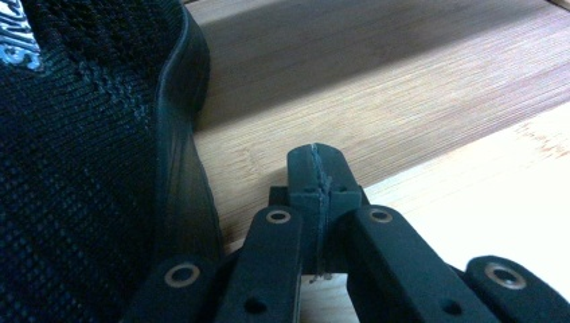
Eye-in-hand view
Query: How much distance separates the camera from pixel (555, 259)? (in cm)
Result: ~9.6 centimeters
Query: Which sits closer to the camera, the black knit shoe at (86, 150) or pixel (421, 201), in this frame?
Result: The black knit shoe at (86, 150)
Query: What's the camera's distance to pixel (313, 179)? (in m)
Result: ~0.081 meters
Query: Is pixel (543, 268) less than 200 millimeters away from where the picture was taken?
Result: Yes
